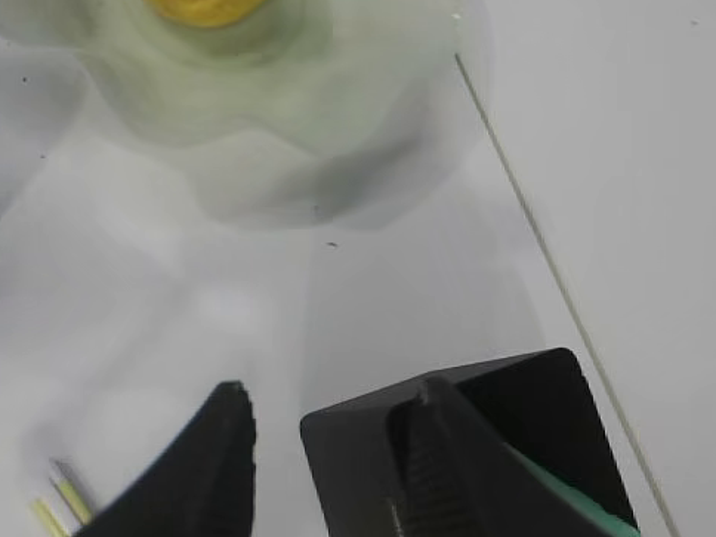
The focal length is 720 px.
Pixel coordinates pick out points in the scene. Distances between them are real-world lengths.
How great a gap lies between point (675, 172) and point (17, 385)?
1.181 ft

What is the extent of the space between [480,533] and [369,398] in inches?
8.70

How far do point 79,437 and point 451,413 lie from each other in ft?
0.734

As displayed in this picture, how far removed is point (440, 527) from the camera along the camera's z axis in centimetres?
9.8

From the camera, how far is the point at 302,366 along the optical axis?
0.321 m

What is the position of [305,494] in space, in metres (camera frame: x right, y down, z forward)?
(-0.022, 0.095, 0.308)

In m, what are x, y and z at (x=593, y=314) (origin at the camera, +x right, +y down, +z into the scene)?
(0.121, 0.023, 0.380)

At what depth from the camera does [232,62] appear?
34.9 cm

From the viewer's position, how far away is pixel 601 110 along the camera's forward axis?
0.417 meters

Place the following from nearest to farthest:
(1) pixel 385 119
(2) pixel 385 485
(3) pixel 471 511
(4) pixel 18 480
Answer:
(3) pixel 471 511 < (2) pixel 385 485 < (4) pixel 18 480 < (1) pixel 385 119

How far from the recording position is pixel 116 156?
0.318 m

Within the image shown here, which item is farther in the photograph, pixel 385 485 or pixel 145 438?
pixel 145 438

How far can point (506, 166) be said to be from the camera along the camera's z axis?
385mm

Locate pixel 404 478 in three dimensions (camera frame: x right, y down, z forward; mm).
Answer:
(14, 63, 220)

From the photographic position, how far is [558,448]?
0.264m

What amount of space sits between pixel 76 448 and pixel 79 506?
22 millimetres

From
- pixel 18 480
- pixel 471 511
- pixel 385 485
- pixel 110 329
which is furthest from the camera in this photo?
pixel 110 329

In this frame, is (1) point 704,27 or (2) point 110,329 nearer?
(2) point 110,329

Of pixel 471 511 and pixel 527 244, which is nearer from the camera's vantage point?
pixel 471 511

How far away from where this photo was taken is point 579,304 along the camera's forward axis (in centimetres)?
37.8

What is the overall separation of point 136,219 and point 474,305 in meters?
0.163

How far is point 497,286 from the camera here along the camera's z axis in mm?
363

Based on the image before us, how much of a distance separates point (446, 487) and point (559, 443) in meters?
0.183
